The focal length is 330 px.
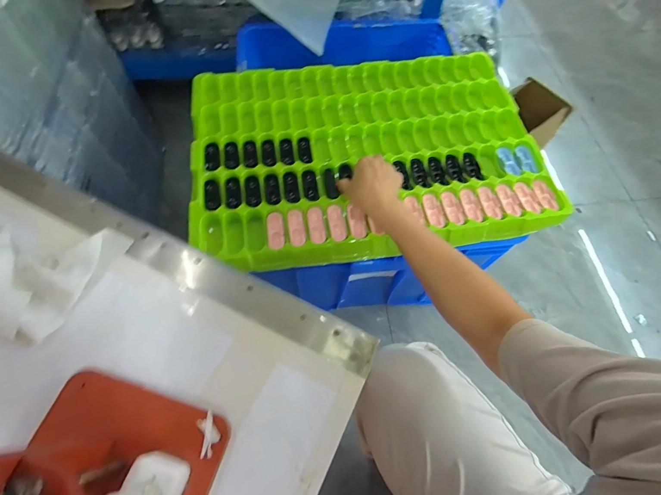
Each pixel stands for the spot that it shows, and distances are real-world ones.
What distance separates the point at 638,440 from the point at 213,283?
1.073 ft

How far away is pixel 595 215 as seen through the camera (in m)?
1.000

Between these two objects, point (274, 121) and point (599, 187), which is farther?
point (599, 187)

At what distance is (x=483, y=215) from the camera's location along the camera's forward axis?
1.711ft

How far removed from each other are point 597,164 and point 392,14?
2.706 ft

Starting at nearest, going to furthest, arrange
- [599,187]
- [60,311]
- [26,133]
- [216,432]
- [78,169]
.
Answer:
1. [216,432]
2. [60,311]
3. [26,133]
4. [78,169]
5. [599,187]

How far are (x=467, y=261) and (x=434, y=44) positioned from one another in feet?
2.196

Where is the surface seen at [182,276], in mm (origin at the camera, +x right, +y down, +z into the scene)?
(-144, 28, 321)

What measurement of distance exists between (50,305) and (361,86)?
1.991 ft

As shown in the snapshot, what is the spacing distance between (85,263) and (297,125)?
0.427 m

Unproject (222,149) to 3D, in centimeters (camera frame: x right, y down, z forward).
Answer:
(-18.5, -16.8, 56.6)

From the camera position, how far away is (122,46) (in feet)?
2.731

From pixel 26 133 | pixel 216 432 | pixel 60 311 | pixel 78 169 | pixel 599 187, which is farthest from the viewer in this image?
pixel 599 187

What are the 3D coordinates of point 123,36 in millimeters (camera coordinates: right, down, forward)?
(-512, -521, 815)

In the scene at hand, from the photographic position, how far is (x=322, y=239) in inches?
19.86

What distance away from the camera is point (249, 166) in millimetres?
550

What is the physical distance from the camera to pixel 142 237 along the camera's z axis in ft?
1.102

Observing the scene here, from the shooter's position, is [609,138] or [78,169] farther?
[609,138]

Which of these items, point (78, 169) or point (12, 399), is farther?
point (78, 169)

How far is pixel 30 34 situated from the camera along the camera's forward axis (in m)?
0.508

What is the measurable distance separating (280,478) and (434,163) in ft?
1.683

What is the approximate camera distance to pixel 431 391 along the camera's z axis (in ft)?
1.315

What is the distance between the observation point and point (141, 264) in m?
0.325
